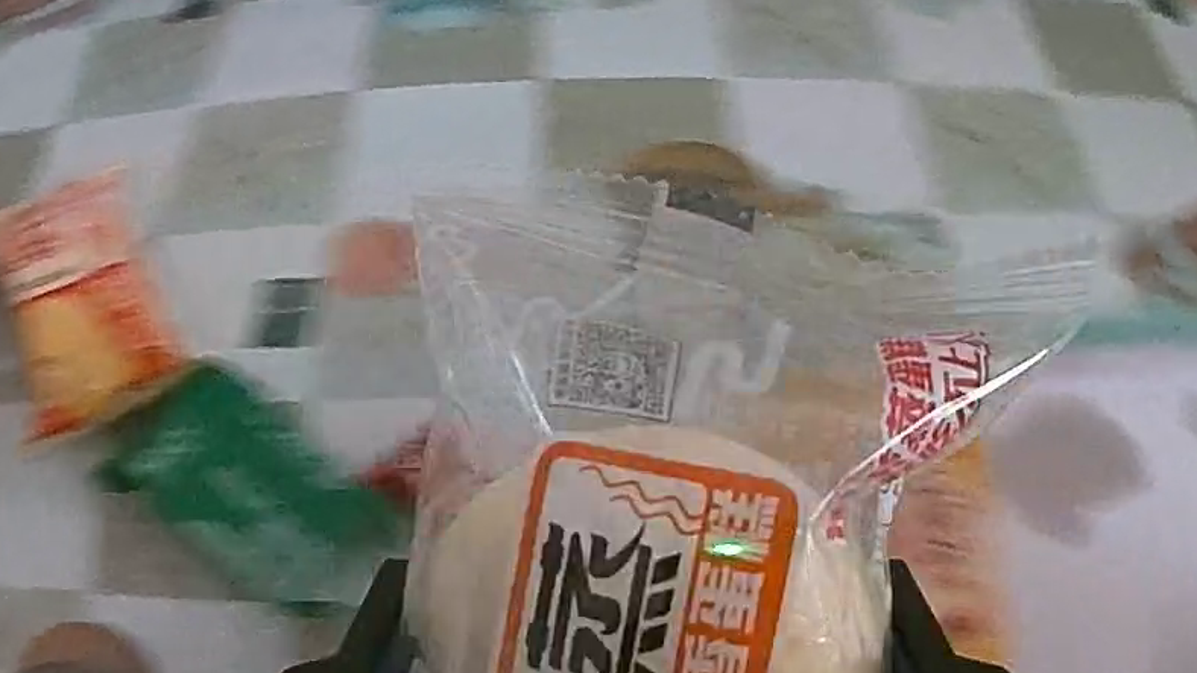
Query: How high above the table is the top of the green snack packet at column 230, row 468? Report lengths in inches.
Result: It reaches 1.0 inches.
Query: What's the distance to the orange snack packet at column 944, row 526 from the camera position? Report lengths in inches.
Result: The depth is 8.0 inches.
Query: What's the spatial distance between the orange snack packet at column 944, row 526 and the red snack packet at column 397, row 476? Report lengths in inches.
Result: 5.5 inches or so.
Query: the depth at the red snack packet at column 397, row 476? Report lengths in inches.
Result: That's 9.6 inches.
